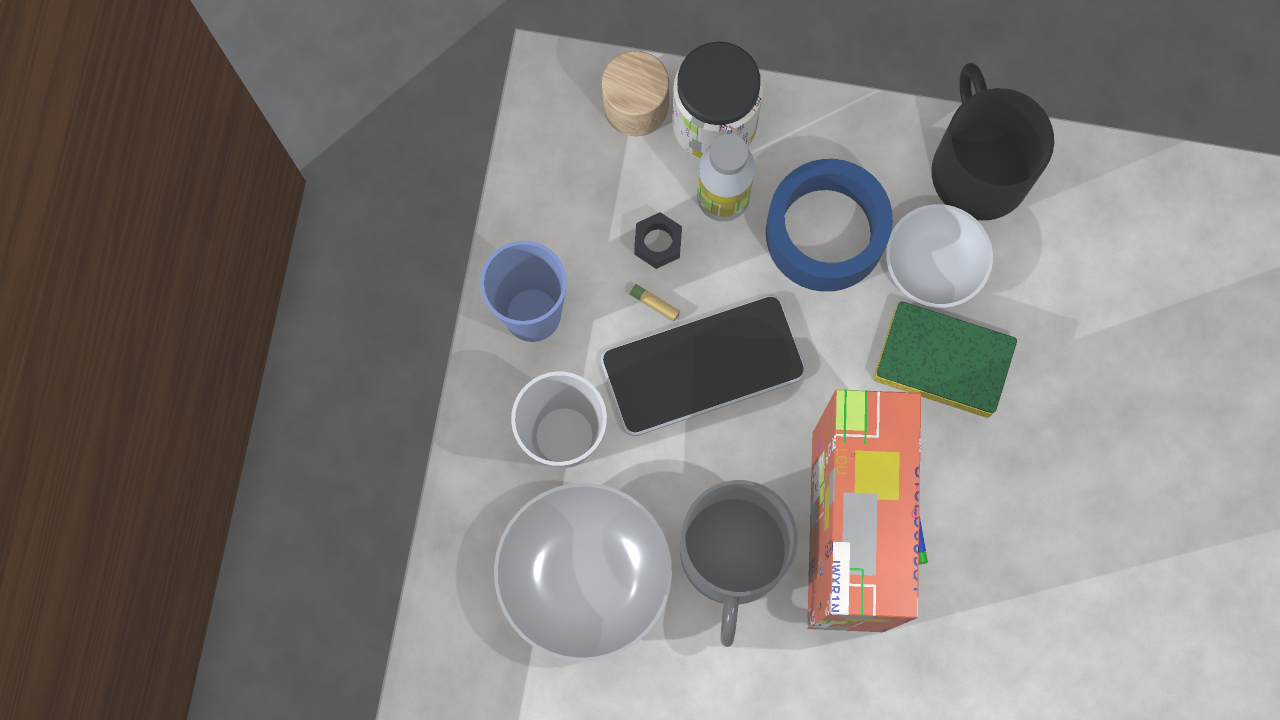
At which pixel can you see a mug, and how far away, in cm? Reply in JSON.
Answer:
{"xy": [991, 149], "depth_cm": 157.4}

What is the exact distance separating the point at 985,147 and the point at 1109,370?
216mm

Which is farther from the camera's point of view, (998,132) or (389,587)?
(389,587)

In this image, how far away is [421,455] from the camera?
87.15 inches

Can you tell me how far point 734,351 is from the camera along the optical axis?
1.537m

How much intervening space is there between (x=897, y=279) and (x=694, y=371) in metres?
0.185

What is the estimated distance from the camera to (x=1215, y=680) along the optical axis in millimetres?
1490

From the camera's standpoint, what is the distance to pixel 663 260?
5.062ft

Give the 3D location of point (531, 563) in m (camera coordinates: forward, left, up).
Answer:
(1.504, 0.088, -0.166)

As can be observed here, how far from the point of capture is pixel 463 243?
7.429 feet

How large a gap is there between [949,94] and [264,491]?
0.970 m

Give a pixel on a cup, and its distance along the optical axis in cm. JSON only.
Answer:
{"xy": [525, 289], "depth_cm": 155.0}

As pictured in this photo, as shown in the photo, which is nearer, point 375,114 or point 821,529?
point 821,529

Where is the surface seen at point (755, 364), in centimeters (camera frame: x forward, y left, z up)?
(153.5, -9.6, -0.4)

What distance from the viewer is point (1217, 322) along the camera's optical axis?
5.076 ft

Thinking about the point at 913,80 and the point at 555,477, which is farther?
the point at 913,80

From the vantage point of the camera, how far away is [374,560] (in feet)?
7.183

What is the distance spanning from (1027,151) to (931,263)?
12.6 centimetres

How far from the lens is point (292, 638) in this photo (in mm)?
2172
